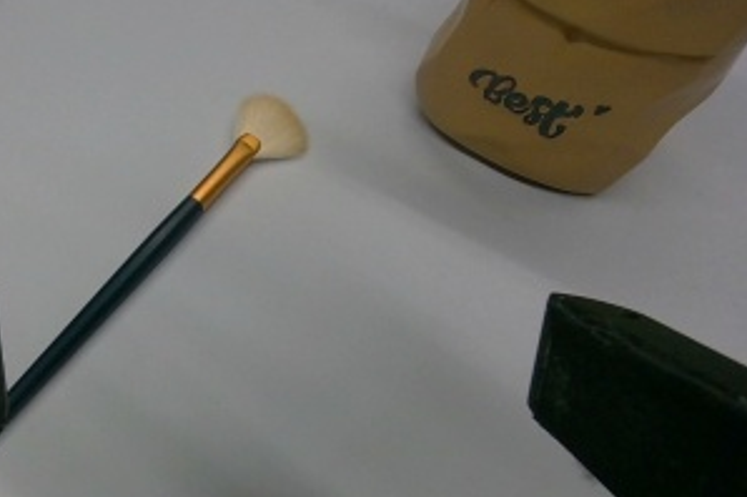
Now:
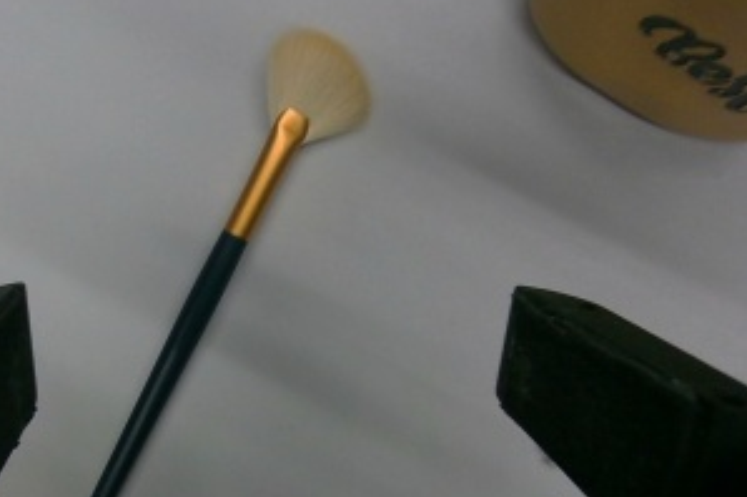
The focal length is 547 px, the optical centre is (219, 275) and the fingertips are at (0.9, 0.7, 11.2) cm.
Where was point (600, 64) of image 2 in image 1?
[461, 120]
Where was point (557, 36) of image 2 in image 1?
[433, 109]
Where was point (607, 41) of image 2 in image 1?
[459, 101]
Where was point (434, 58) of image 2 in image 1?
[354, 126]
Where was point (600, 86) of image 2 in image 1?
[469, 144]
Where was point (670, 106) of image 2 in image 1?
[510, 145]
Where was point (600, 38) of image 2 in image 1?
[454, 99]
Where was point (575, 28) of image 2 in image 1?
[440, 98]
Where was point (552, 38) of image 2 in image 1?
[434, 117]
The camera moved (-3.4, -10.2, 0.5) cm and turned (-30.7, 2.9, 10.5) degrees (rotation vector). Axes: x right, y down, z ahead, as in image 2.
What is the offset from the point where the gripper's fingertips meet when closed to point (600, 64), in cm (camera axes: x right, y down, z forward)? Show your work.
Same point in image 1: (461, 120)
Lens distortion: small
Without the rotation = (461, 120) rotated by (30.7, -2.9, -10.5) degrees = (444, -357)
Disparity in y = -357 - 64 = -421 px
Pixels from centre = -357 - 275 = -632 px
Depth = (focal length * move down - pixels from centre * move ahead) / disparity = (547 * (-10.2) - (-632) * 0.5) / (-421) = (-5579.4 - (-316)) / (-421) = -5263.4 / (-421) = 12.5 cm
Right of the camera = (x - centre x) * depth / focal length = (600 - 219) * 12.5 / 547 = 8.7 cm
Down from the camera = (y - centre y) * depth / focal length = (64 - 275) * 12.5 / 547 = -4.8 cm
From the fingertips = (right, down, depth) - fingertips = (8.7, -4.8, 12.5) - (0.9, 0.7, 11.2) = (7.8, -5.5, 1.3) cm
If I closed now, would that point be between the fingertips? no
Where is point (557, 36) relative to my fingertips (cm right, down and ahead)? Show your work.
Same point in image 1: (433, 109)
Lens distortion: small
Without the rotation = (433, 109) rotated by (30.7, -2.9, -10.5) degrees = (406, -372)
Disparity in y = -372 - 36 = -408 px
Pixels from centre = -372 - 275 = -647 px
Depth = (focal length * move down - pixels from centre * move ahead) / disparity = (547 * (-10.2) - (-647) * 0.5) / (-408) = (-5579.4 - (-323.5)) / (-408) = -5255.9 / (-408) = 12.9 cm
Right of the camera = (x - centre x) * depth / focal length = (557 - 219) * 12.9 / 547 = 8.0 cm
Down from the camera = (y - centre y) * depth / focal length = (36 - 275) * 12.9 / 547 = -5.6 cm
From the fingertips = (right, down, depth) - fingertips = (8.0, -5.6, 12.9) - (0.9, 0.7, 11.2) = (7.1, -6.3, 1.7) cm
If I closed now, would that point be between the fingertips? no
